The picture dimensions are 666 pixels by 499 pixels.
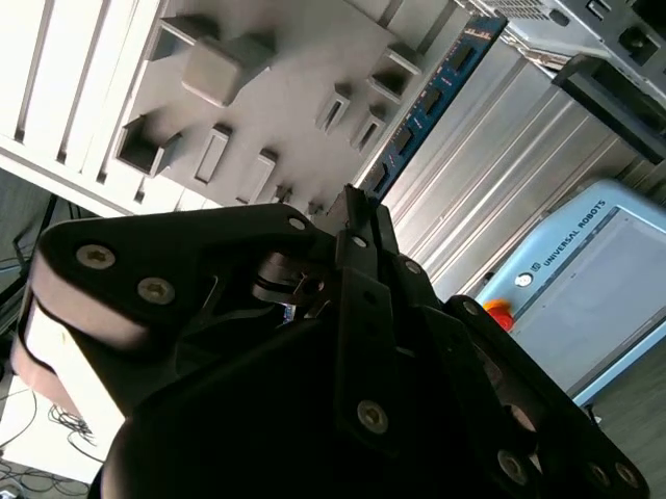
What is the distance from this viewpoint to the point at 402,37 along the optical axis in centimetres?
34.2

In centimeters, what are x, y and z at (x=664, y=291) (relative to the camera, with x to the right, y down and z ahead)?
(36.5, 5.0, 44.7)

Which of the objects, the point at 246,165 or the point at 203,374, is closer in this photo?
the point at 203,374

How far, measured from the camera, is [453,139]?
1.266 ft

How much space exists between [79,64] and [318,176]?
231 millimetres

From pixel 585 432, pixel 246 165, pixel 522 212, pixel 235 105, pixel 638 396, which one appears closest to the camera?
pixel 585 432

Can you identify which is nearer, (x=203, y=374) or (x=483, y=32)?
(x=203, y=374)

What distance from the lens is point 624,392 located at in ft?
5.838

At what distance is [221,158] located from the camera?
1.287 ft

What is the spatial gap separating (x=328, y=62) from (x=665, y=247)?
382mm

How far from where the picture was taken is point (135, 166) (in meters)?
0.359

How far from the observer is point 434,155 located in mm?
394

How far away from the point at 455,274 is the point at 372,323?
0.397 metres

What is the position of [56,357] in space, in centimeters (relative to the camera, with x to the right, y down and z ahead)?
(-5.2, 2.1, 7.7)

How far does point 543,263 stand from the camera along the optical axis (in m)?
0.410

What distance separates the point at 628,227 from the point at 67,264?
467 millimetres

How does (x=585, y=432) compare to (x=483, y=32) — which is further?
(x=483, y=32)

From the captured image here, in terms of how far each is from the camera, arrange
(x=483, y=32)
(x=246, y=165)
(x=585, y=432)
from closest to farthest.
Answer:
(x=585, y=432), (x=483, y=32), (x=246, y=165)

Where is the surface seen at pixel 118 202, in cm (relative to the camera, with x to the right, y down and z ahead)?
(-22.2, -4.6, 42.7)

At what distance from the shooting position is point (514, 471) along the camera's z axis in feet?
0.225

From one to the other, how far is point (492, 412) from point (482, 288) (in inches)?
14.99

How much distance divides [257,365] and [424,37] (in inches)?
13.52

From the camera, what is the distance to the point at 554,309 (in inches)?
17.64
